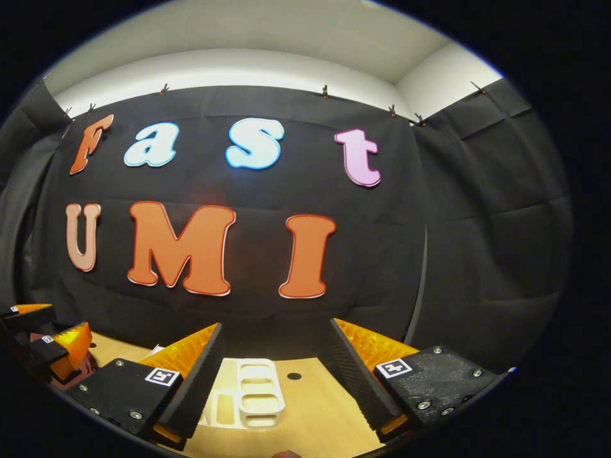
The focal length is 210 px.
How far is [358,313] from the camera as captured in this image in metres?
0.734

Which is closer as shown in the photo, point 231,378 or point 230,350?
point 231,378

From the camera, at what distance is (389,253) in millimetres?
735

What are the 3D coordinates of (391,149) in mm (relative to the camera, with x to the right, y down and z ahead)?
(401, -398, 799)

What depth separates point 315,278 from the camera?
2.165 ft

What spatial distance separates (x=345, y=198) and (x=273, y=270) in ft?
1.186

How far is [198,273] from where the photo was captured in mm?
548

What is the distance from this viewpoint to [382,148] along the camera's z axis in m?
0.784

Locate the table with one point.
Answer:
[317, 406]

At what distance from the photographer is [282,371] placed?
0.621 m

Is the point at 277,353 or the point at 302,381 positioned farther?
the point at 277,353

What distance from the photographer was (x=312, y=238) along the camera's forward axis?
647mm

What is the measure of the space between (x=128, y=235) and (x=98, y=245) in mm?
153

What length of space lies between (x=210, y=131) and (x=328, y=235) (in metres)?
0.578

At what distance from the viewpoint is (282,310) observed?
2.112 feet

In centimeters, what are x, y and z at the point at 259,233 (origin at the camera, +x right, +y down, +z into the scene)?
(-13.8, 1.6, 60.2)

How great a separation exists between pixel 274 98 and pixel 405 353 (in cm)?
93.2
